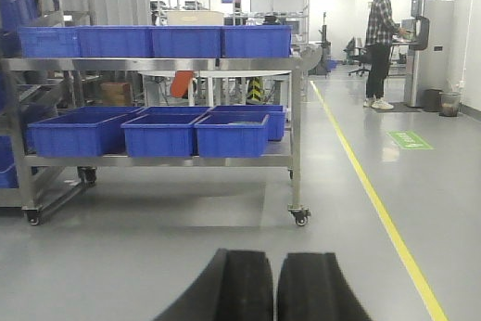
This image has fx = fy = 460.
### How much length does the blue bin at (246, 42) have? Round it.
around 1 foot

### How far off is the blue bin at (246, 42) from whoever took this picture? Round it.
around 7 feet

